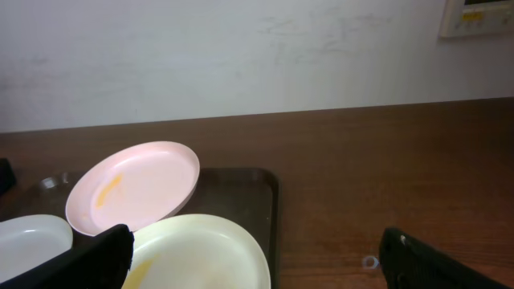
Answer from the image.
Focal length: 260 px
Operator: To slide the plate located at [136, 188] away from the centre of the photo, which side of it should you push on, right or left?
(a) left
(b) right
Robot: b
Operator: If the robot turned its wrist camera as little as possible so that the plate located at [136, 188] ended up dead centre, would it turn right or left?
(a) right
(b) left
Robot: b
